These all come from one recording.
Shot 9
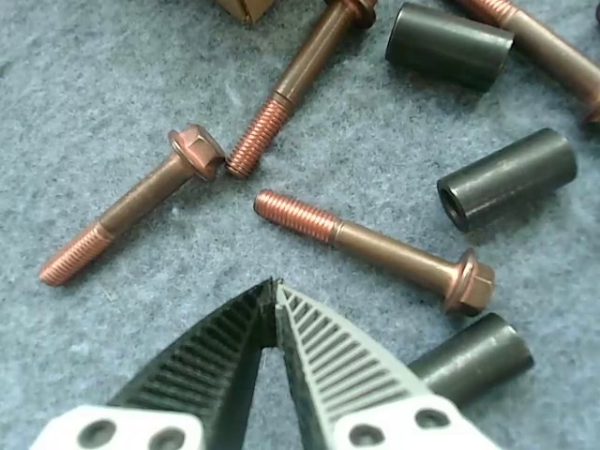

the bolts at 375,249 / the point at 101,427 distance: 0.084 m
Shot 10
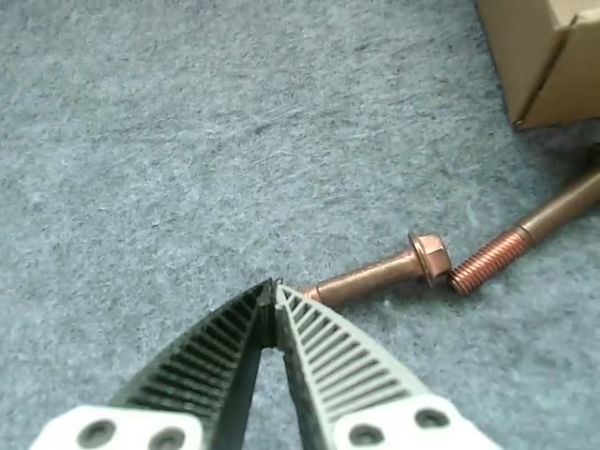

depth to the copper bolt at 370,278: 0.147 m
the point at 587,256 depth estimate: 0.144 m
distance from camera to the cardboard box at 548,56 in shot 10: 0.126 m
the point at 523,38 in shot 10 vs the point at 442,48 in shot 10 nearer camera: the point at 523,38 in shot 10
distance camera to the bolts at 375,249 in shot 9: 0.128 m
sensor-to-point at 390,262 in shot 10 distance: 0.146 m
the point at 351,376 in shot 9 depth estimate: 0.089 m
